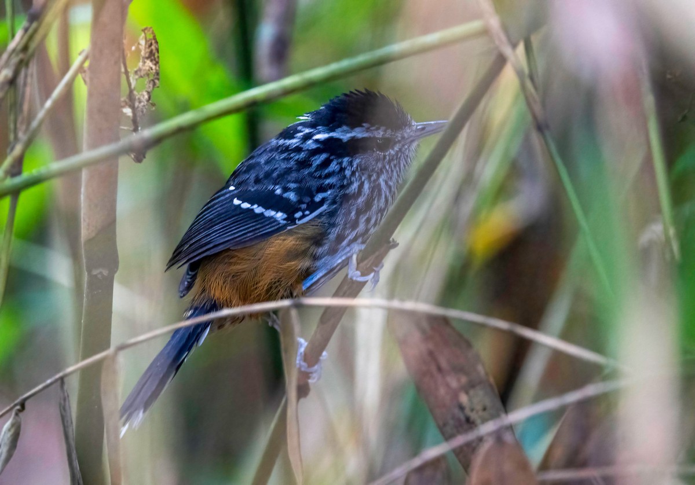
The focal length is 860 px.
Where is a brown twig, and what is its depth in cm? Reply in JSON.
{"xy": [291, 388], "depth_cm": 22.6}
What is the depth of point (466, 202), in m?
0.244
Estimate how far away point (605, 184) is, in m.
0.223
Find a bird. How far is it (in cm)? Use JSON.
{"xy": [287, 220], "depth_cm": 26.0}
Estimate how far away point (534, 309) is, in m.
0.243
